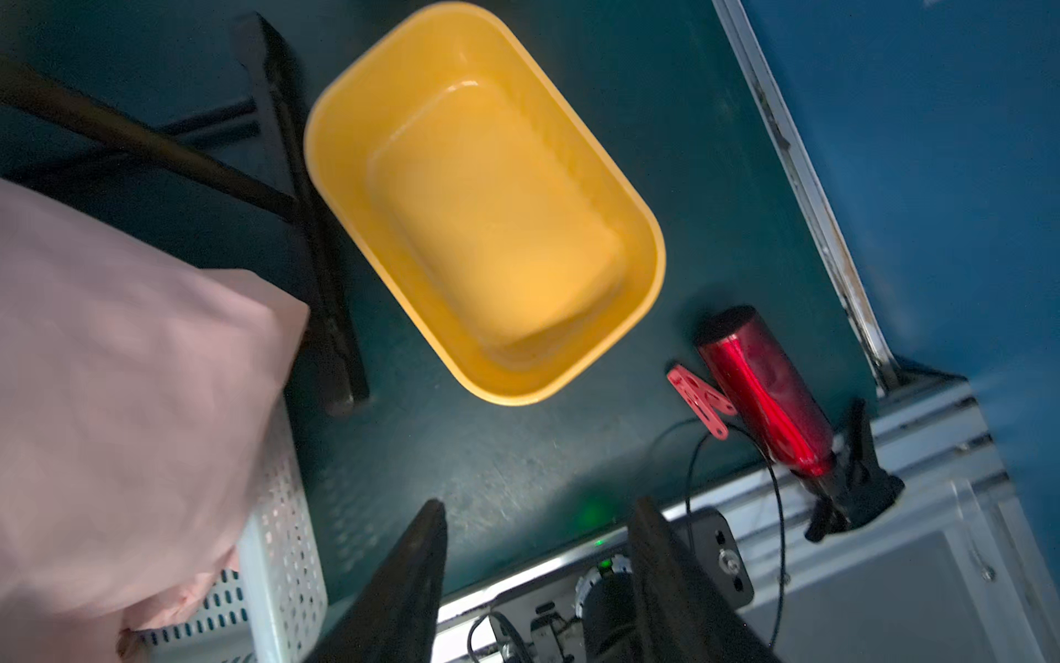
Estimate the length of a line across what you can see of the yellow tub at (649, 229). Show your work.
Real size ≈ 25.7 cm
Edges: (367, 52), (601, 356)
Size in the image = √((601 − 367)² + (356 − 52)²) = 384 px
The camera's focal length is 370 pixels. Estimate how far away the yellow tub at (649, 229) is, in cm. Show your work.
Distance from the camera = focal length × real size / size in the image = 370 × 25.7 / 384 = 24.8 cm
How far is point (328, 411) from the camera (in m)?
0.285
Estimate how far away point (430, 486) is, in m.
0.309
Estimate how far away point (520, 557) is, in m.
0.308
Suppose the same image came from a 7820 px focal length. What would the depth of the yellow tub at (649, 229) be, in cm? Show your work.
Distance from the camera = focal length × real size / size in the image = 7820 × 25.7 / 384 = 523.4 cm
